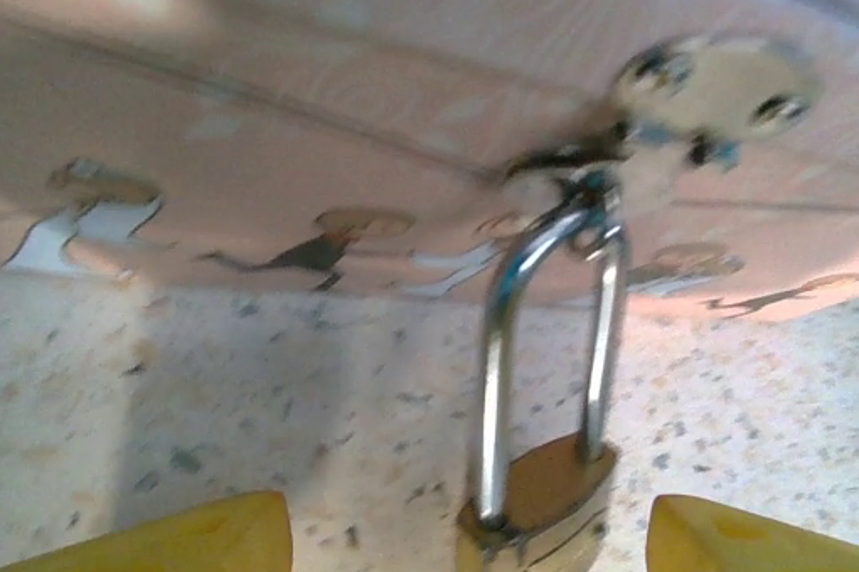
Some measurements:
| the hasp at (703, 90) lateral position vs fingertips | 23 mm right |
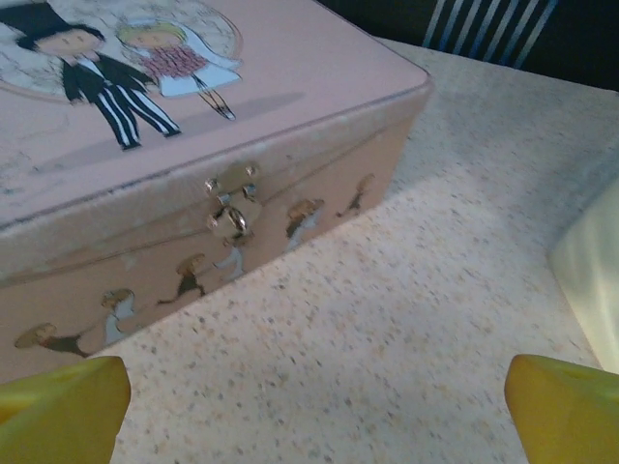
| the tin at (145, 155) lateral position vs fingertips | 56 mm left |
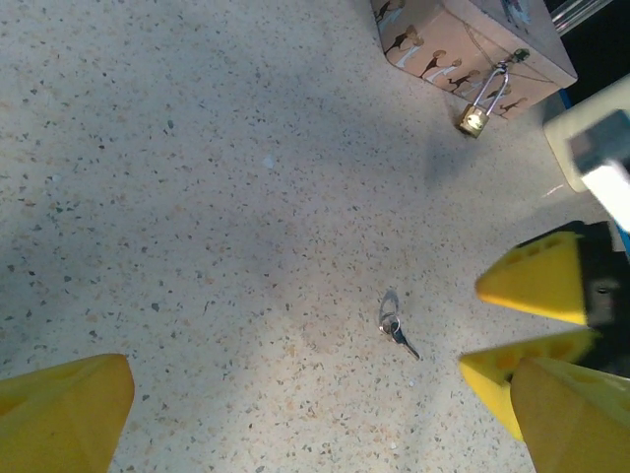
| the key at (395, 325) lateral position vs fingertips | 52 mm right |
